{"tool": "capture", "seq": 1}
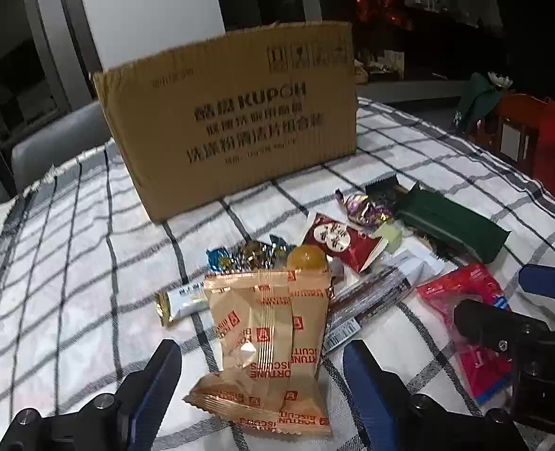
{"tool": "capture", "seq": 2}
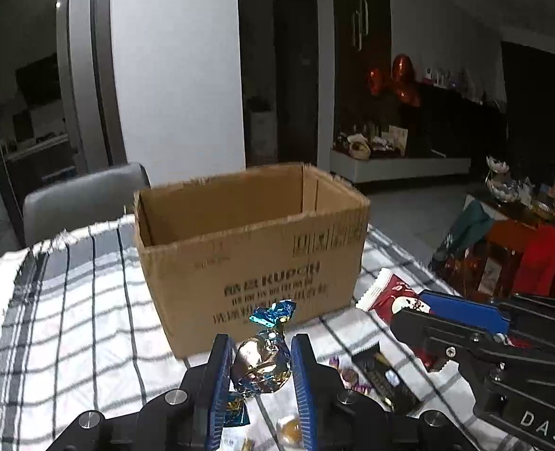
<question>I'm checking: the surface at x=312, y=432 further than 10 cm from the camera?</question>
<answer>No</answer>
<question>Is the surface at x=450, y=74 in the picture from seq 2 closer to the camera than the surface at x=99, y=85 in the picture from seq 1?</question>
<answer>No</answer>
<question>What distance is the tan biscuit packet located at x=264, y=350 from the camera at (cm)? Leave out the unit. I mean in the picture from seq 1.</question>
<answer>11.4</answer>
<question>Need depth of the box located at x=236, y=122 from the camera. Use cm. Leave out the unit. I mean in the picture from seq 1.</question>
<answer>23.8</answer>
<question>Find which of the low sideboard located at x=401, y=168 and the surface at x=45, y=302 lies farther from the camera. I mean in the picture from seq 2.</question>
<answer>low sideboard located at x=401, y=168</answer>
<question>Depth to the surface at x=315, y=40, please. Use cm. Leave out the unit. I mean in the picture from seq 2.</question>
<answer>239.6</answer>
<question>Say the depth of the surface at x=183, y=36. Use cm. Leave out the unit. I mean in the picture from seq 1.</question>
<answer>110.0</answer>
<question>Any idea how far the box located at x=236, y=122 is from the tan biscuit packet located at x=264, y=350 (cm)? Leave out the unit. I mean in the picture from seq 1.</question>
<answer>19.1</answer>
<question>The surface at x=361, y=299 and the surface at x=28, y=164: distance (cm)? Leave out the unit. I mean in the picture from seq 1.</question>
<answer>78.3</answer>
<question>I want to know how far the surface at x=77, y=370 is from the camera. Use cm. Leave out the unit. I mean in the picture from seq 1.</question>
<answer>14.6</answer>
